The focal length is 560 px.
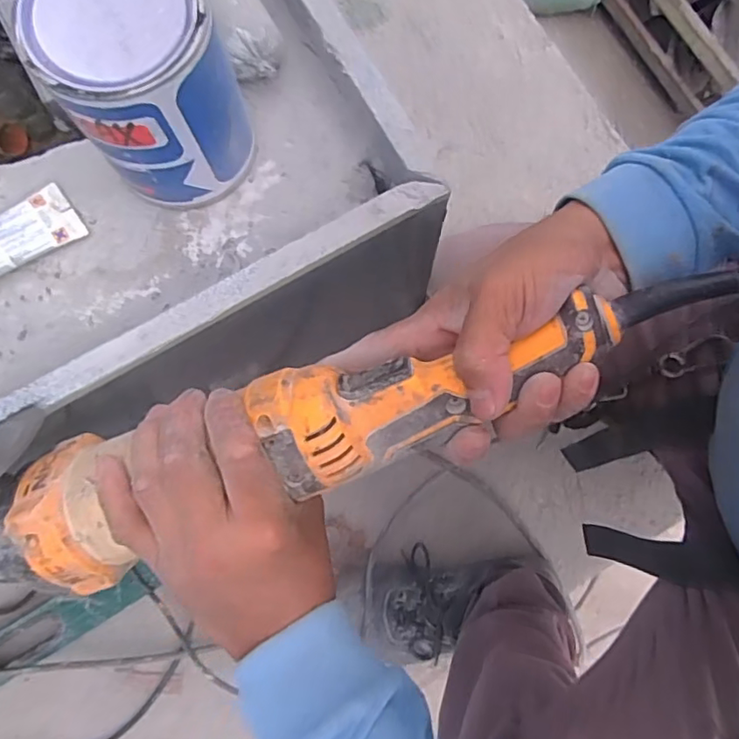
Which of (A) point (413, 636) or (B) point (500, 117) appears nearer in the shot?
(A) point (413, 636)

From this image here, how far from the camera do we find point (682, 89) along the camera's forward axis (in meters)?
1.603

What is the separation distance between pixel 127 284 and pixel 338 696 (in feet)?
0.971

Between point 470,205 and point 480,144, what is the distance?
0.104m

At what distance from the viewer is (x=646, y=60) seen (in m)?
1.604

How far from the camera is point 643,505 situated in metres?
0.762

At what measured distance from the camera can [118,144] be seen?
0.324m

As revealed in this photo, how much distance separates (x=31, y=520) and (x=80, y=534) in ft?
0.078

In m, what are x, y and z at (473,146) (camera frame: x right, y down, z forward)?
(0.162, -0.347, 0.846)

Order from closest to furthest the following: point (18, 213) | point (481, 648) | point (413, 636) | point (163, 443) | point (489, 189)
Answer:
1. point (163, 443)
2. point (18, 213)
3. point (481, 648)
4. point (413, 636)
5. point (489, 189)

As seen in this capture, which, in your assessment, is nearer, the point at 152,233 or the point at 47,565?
the point at 47,565

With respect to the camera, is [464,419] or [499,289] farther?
[464,419]

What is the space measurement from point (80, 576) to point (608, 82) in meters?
1.901

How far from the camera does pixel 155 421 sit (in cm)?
28.0

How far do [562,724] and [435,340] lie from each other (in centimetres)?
25.1

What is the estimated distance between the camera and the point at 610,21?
5.434 ft

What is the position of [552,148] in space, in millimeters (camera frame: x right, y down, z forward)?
(285, -346, 845)

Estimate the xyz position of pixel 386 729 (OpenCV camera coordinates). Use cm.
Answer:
(0.8, 16.0, 26.1)

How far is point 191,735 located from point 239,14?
801 mm

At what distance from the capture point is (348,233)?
1.171 feet

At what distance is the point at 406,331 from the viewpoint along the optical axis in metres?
0.286

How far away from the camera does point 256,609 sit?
0.272 meters

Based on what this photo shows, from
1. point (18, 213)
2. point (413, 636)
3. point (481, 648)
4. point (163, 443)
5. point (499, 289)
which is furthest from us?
point (413, 636)
